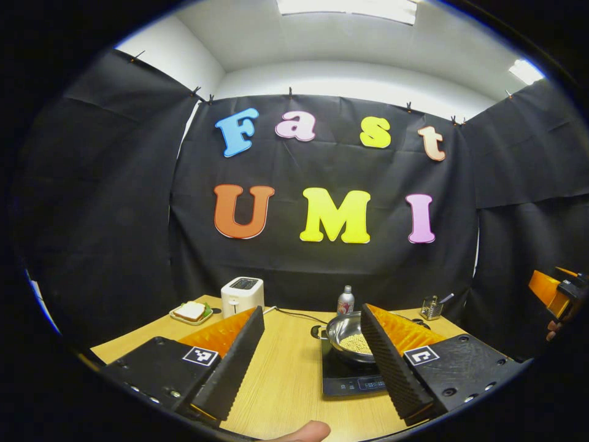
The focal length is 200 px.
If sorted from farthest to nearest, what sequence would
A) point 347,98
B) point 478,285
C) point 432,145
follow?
point 347,98
point 432,145
point 478,285

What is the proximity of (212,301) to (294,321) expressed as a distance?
39.7 centimetres

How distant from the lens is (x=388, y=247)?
89.8 centimetres

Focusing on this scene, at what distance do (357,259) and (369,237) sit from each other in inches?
5.59

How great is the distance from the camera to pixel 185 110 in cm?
94.5

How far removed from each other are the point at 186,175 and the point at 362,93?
1388 mm

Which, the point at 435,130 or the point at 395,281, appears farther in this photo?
the point at 435,130

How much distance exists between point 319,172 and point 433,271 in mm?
858

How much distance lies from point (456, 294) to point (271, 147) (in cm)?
139.6

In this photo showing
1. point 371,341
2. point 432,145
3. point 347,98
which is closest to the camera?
point 371,341

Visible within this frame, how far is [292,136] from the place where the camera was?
1.029m

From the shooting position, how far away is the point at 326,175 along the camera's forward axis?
1007mm

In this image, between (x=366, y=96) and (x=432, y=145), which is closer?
(x=432, y=145)

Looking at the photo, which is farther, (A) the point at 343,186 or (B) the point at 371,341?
(A) the point at 343,186

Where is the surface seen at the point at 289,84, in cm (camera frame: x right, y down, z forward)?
(-8.0, -117.7, 115.1)

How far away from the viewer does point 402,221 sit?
35.66 inches

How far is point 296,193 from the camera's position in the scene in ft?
3.257

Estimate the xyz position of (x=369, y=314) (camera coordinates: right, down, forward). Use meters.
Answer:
(0.052, 0.077, 0.119)

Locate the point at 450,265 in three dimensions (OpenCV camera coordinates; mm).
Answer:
(824, 271, 776)

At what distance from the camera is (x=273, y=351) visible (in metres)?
0.470

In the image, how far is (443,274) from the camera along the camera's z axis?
0.778 metres

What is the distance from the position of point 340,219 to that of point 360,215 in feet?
0.360

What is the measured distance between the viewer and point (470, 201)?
804 millimetres
